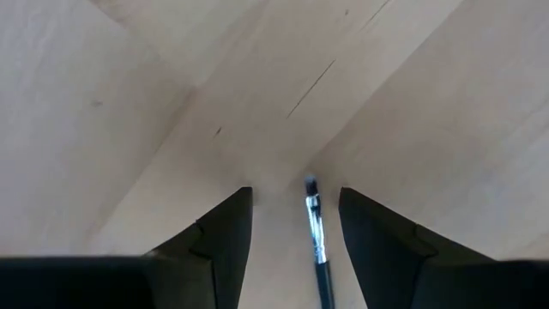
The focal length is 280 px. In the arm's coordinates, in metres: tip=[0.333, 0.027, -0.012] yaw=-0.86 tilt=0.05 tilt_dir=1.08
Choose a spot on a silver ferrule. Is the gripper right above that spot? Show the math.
Silver ferrule: at (316, 232)
Spot straight below the gripper: (300, 198)
Offset right in the picture: about 0.008 m
Offset up in the picture: about -0.016 m
Picture right, in the arm's axes = (cos(yaw), sin(yaw)) = (cos(-0.86), sin(-0.86)) = (0.652, -0.758)
Picture up, in the arm's axes = (-sin(yaw), cos(yaw)) = (0.758, 0.652)
Move = offset right * picture right + offset up * picture up = 0.008 * (0.652, -0.758) + (-0.016) * (0.758, 0.652) = (-0.007, -0.016) m
Target = tip + move = (0.333, 0.027) + (-0.007, -0.016) = (0.326, 0.011) m
Distance to move = sqrt((-0.007)^2 + (-0.016)^2) = 0.017 m
Lined up (within 0.02 m)? 0.017 < 0.02, so yes
